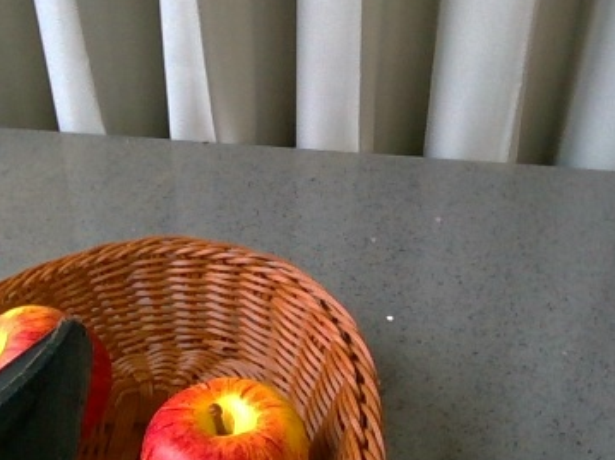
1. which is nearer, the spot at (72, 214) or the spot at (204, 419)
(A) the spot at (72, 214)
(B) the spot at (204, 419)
B
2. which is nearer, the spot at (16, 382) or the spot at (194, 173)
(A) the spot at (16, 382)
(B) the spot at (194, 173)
A
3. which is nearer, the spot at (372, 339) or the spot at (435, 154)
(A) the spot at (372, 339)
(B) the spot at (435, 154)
A
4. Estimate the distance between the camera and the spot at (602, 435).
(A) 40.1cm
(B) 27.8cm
A
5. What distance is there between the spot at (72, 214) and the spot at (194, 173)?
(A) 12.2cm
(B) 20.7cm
A
